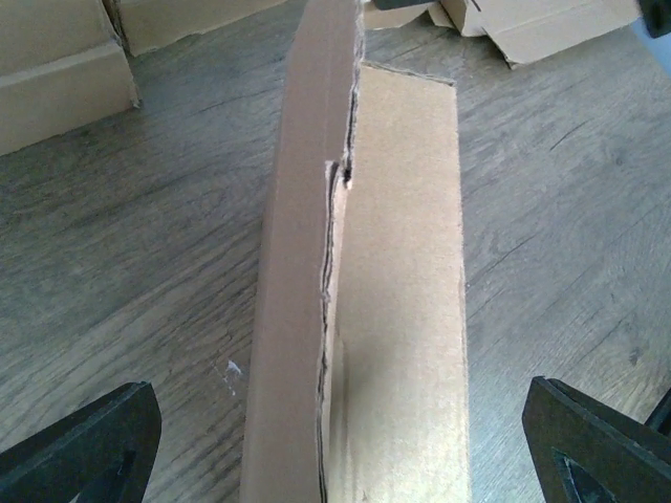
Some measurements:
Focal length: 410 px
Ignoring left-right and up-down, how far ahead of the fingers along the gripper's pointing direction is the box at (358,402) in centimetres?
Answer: Ignoring sideways offset, the box at (358,402) is ahead of the fingertips along the tool axis by 2.1 cm.
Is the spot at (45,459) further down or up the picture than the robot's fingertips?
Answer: The spot at (45,459) is further down in the picture.
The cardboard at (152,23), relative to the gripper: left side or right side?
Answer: Relative to the end effector, the cardboard at (152,23) falls on the left.
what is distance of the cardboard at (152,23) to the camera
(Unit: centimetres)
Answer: Along the camera's viewing axis, the cardboard at (152,23) is 31.0 cm out.
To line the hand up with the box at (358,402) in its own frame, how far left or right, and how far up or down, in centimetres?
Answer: In the tool frame, pointing the fingers straight at the box at (358,402) calls for a shift of 0.5 cm right and 2.0 cm down.
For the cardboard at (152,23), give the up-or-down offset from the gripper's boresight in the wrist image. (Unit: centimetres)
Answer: The up/down offset of the cardboard at (152,23) from the tool axis, in the end effector's frame, is 10.1 cm up.
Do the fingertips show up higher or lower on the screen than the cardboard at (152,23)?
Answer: In the image, the fingertips appear lower than the cardboard at (152,23).
